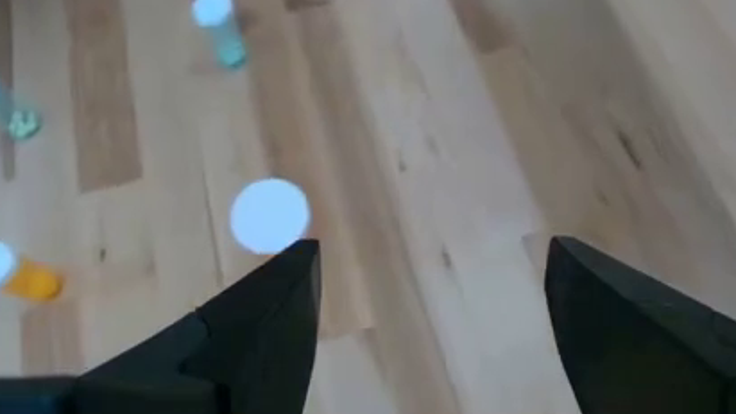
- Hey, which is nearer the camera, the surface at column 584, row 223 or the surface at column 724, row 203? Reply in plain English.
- The nearer one is the surface at column 724, row 203.
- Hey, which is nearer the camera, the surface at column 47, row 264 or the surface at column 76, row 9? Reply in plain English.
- The nearer one is the surface at column 47, row 264.
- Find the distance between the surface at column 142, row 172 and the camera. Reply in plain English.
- It's 42.1 cm away.
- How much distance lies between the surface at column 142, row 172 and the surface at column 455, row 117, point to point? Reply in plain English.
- ~23.3 cm
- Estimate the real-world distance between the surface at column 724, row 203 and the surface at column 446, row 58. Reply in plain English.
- About 25.0 cm apart.
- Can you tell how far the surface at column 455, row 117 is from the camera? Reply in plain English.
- Approximately 42.9 cm.
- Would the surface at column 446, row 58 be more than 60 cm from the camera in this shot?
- no
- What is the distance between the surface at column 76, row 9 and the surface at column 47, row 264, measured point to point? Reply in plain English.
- Straight line: 21.8 cm.
